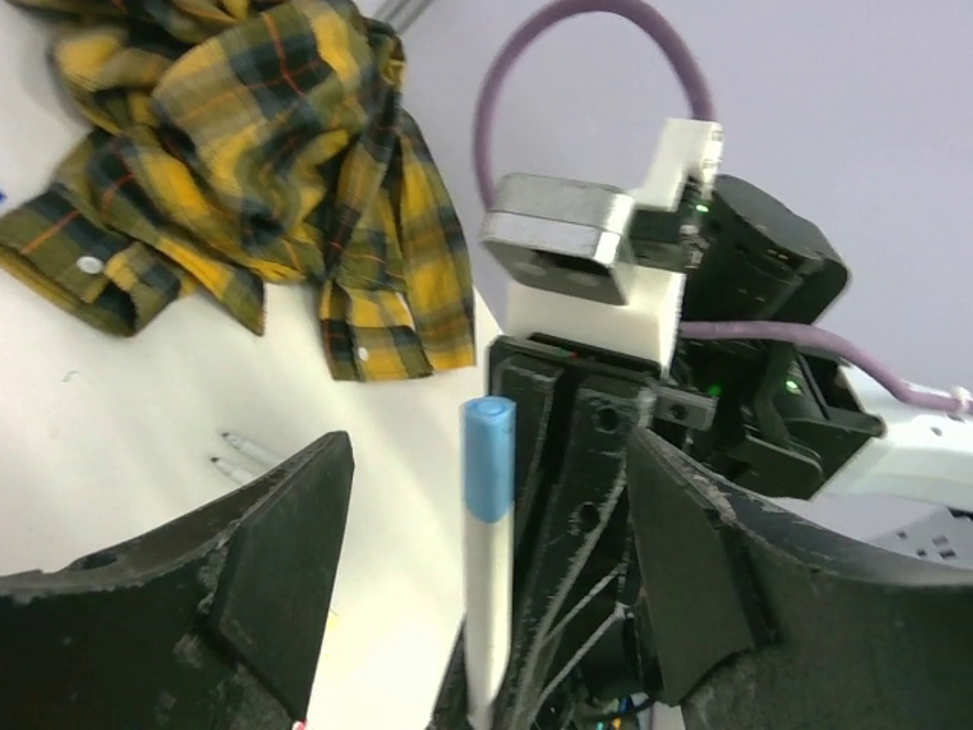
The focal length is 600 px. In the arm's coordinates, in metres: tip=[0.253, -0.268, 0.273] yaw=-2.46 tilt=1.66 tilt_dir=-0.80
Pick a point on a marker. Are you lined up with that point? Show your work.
Marker: pixel (488, 677)
Going straight down, the gripper lands at: (82, 694)
Offset right in the picture ≈ 0.053 m
Offset up in the picture ≈ -0.031 m (measured parallel to the ground, though from here the point appears above the landing spot)
Picture right, in the arm's axes = (cos(yaw), sin(yaw)) = (cos(-2.46), sin(-2.46)) = (-0.777, -0.630)
Picture up, in the arm's axes = (-sin(yaw), cos(yaw)) = (0.630, -0.777)
Move = offset right × picture right + offset up × picture up = 0.053 × (-0.777, -0.630) + (-0.031) × (0.630, -0.777) = (-0.061, -0.009) m
Goal = tip + move = (0.253, -0.268) + (-0.061, -0.009) = (0.192, -0.277) m
Length of the move = √((-0.061)² + (-0.009)²) = 0.062 m
Lined up (within 0.02 m)? 0.062 ≥ 0.02, so no
